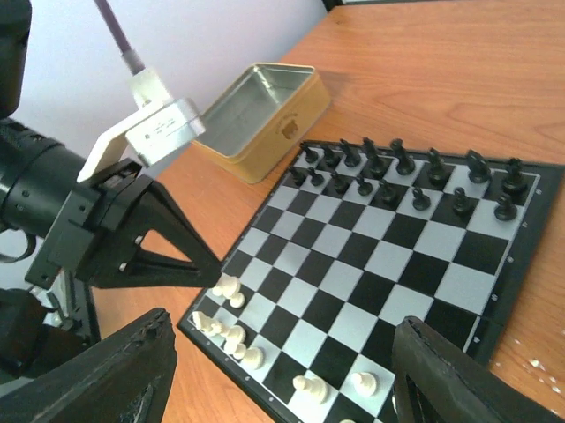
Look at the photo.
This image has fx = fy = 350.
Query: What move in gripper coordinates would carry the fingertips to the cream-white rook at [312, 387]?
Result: right by 2.0 centimeters; down by 15.6 centimeters; forward by 9.1 centimeters
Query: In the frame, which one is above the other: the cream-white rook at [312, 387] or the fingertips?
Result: the fingertips
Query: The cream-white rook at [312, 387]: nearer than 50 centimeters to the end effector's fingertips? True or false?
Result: true
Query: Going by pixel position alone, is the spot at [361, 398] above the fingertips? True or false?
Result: false
